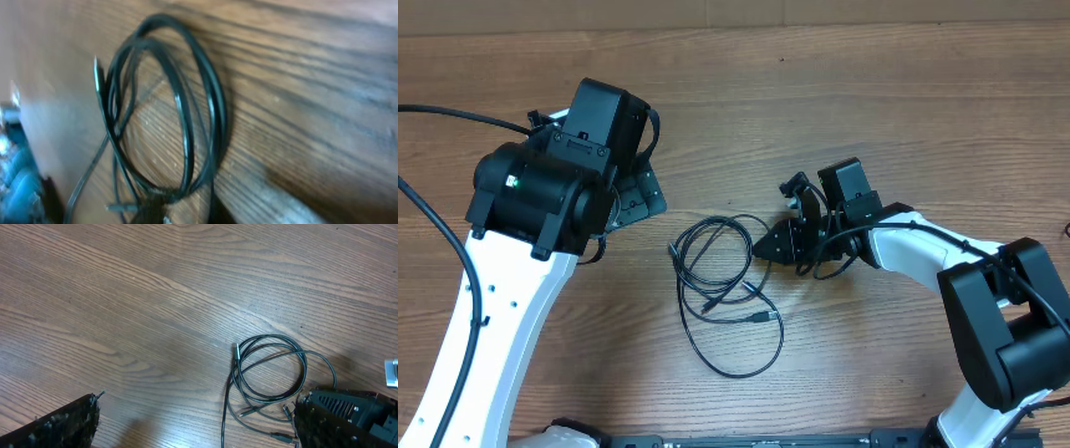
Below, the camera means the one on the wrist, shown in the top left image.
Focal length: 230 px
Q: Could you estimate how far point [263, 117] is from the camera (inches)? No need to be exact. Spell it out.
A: four inches
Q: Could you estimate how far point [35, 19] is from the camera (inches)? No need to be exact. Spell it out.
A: seventeen inches
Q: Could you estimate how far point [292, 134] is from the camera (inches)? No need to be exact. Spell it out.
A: four inches
